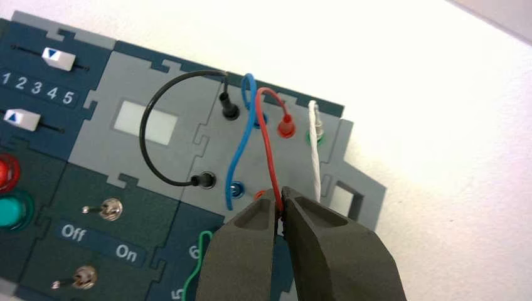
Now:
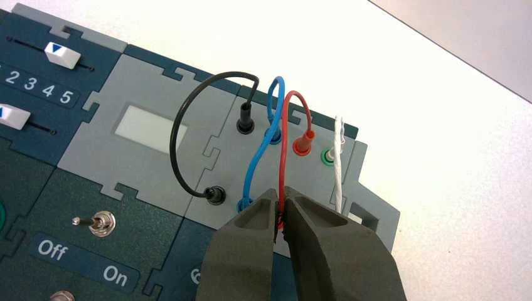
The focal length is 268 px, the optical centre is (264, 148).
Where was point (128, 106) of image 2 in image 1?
[123, 102]
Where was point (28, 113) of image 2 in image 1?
[38, 115]
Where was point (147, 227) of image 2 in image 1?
[149, 211]
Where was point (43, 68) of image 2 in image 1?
[45, 72]
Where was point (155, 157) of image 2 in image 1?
[150, 148]
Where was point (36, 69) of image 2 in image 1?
[40, 73]
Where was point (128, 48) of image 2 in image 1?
[117, 45]
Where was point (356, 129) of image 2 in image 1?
[341, 107]
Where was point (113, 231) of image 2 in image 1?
[121, 215]
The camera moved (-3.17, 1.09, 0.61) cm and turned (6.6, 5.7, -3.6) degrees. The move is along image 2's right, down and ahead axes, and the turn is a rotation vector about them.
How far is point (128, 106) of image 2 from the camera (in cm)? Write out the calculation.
In image 1: (123, 102)
Lens distortion: small
Corrected for the turn = (123, 102) rotated by (-6.6, -5.7, 3.6) degrees = (92, 122)
Disparity in x = 92 - 128 = -36 px
Pixels from centre = 92 - 264 = -172 px
Depth = (focal length * move right - pixels from centre * move ahead) / disparity = (268 * (-3.17) - (-172) * 0.61) / (-36) = (-849.56 - (-104.92)) / (-36) = -744.64 / (-36) = 20.7 cm
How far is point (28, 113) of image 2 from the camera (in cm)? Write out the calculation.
In image 1: (38, 115)
Lens distortion: small
Corrected for the turn = (38, 115) rotated by (-6.6, -5.7, 3.6) degrees = (-7, 128)
Disparity in x = -7 - 28 = -35 px
Pixels from centre = -7 - 264 = -271 px
Depth = (focal length * move right - pixels from centre * move ahead) / disparity = (268 * (-3.17) - (-271) * 0.61) / (-35) = (-849.56 - (-165.31)) / (-35) = -684.25 / (-35) = 19.6 cm
